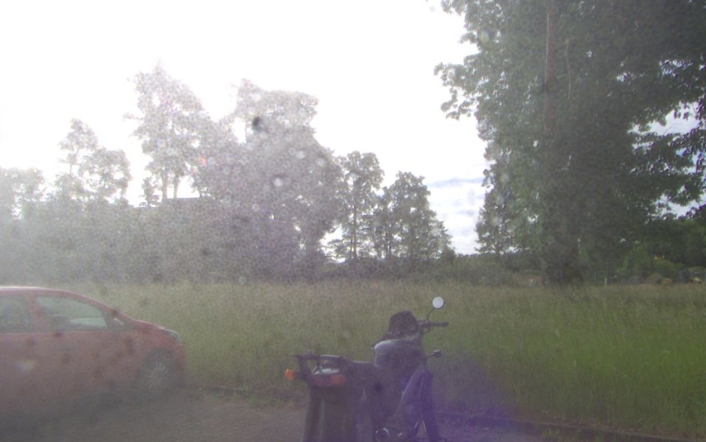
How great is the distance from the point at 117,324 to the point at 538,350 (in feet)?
15.6

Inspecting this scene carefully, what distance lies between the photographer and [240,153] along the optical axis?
192 ft

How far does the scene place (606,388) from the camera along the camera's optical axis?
593 centimetres

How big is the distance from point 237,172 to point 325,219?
30.7ft

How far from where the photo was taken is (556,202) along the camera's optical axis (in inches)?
948

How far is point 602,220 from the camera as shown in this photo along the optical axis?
19.0 m

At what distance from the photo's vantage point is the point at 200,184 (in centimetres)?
6738

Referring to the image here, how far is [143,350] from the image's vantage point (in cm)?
715

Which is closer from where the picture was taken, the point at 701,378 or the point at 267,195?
the point at 701,378

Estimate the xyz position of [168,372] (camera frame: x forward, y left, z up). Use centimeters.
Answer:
(755, 240, -188)

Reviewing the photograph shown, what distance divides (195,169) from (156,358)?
174ft

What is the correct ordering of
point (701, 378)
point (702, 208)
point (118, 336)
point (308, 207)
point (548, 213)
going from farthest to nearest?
point (308, 207) → point (702, 208) → point (548, 213) → point (118, 336) → point (701, 378)

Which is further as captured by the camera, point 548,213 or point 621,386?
point 548,213

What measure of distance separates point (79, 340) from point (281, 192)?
55733mm

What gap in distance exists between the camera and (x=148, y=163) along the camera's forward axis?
189ft

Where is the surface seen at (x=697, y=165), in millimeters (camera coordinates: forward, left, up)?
(28168, -15511, 2326)

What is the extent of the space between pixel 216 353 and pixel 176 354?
951mm

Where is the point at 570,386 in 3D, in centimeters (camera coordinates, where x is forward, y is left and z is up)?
(608, -221, -161)

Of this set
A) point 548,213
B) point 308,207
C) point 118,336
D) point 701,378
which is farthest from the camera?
point 308,207

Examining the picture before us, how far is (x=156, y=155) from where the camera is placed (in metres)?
53.6

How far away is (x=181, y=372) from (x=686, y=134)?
24406 mm

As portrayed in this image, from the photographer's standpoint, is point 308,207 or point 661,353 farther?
point 308,207

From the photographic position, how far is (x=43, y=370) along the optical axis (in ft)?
19.7
